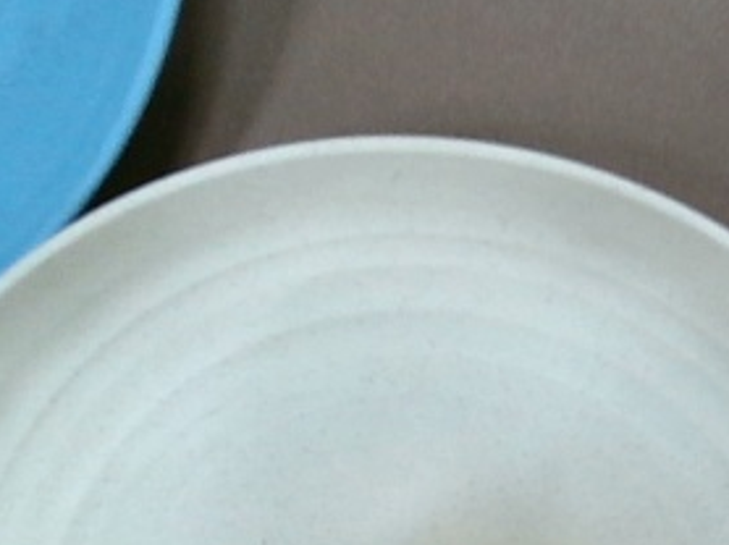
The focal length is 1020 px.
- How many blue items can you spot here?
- One
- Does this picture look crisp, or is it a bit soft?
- A bit soft and blurry
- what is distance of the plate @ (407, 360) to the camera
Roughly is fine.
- Around 0.20 m.
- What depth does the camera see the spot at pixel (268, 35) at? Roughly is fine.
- The camera is 0.21 m from the spot at pixel (268, 35).
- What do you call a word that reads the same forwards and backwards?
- A palindrome
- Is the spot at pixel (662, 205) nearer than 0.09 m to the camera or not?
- no
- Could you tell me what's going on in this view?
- A pale, off-white round dish with faint concentric rings fills most of the view. Part of a blue item with a curved edge shows in the upper left corner. Both are on a plain brownish-grey surface.
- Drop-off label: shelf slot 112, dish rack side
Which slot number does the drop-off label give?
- Slot 112
